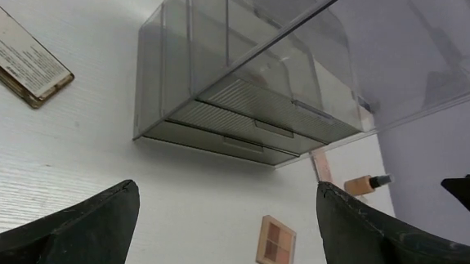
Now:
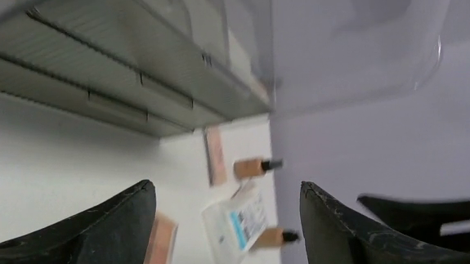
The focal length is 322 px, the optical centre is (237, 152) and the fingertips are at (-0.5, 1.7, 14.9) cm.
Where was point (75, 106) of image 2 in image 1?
[218, 148]
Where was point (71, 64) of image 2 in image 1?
[214, 121]
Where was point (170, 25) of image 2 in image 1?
[268, 89]
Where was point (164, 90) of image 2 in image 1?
[271, 128]
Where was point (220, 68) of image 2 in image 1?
[306, 107]
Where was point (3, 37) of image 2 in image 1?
[181, 113]
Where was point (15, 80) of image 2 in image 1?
[185, 136]
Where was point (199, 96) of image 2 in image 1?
[297, 128]
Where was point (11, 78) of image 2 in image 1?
[184, 135]
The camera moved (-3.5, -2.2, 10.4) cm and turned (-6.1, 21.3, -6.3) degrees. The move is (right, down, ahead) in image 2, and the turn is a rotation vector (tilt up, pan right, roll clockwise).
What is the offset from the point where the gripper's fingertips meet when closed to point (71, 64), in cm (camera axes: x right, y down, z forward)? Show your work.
Same point in image 1: (214, 121)
Lens distortion: small, but the shift is too small to rely on once the turn is undone
Depth by eye ≈ 20.9 cm
Right of the camera ≈ -10.9 cm
Down from the camera ≈ -5.8 cm
Offset = (right, down, depth) - fingertips = (-10.9, -5.8, 20.9) - (-0.5, 1.7, 14.9) = (-10.4, -7.5, 6.0) cm
Between the fingers? no
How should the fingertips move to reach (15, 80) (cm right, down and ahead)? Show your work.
Same point in image 1: (185, 136)
Lens distortion: small, but the shift is too small to rely on once the turn is undone
Depth by eye ≈ 22.3 cm
Right of the camera ≈ -15.6 cm
Down from the camera ≈ -5.1 cm
Offset = (right, down, depth) - fingertips = (-15.6, -5.1, 22.3) - (-0.5, 1.7, 14.9) = (-15.1, -6.8, 7.4) cm
Between the fingers? no
